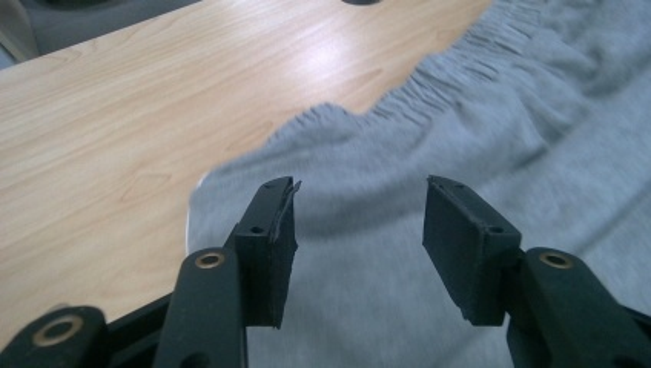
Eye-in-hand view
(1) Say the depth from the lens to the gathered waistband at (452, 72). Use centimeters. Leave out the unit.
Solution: 23.0
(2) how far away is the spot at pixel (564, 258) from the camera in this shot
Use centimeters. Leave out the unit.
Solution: 6.8
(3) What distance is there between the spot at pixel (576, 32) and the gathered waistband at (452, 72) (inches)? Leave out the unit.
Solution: 4.1
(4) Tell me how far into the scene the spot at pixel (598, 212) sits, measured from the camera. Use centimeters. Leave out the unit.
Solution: 17.4
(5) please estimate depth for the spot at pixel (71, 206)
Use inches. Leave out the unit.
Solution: 7.8
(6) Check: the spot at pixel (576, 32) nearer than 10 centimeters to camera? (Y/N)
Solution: N
